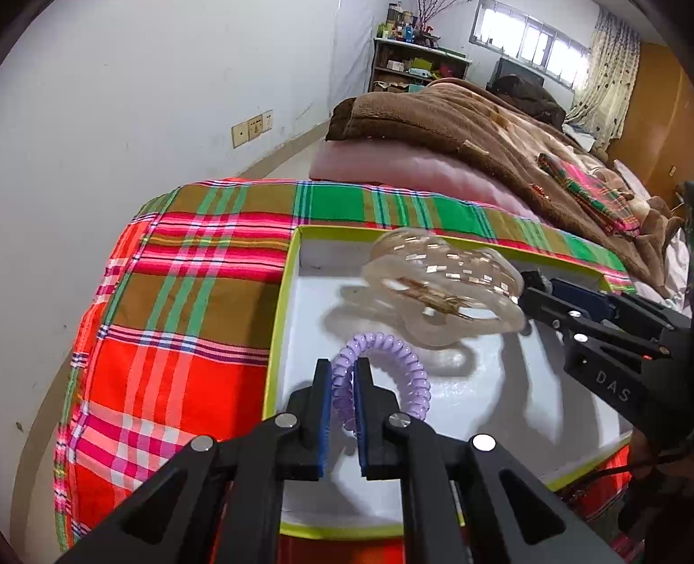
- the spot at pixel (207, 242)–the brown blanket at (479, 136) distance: 44.0 centimetres
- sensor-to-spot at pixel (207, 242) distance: 17.8 centimetres
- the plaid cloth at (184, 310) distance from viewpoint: 14.1 centimetres
